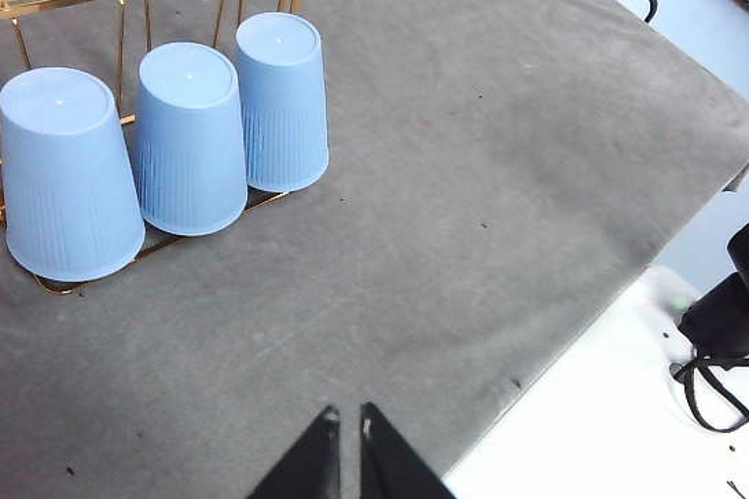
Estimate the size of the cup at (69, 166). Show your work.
Physical size ~ 12.5 cm
Edge pixels: (62, 67), (79, 280)
Size in the image = sqrt((79 - 62)**2 + (280 - 67)**2) = 214 px
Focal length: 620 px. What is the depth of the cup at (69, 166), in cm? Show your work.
Distance from the camera = focal length * physical size / size in the image = 620 * 12.5 / 214 = 36.2 cm
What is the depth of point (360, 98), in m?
0.643
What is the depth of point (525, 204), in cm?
61.6
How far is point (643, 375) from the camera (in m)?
0.528
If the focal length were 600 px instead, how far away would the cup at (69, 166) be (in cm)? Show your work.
Distance from the camera = focal length * physical size / size in the image = 600 * 12.5 / 214 = 35.0 cm
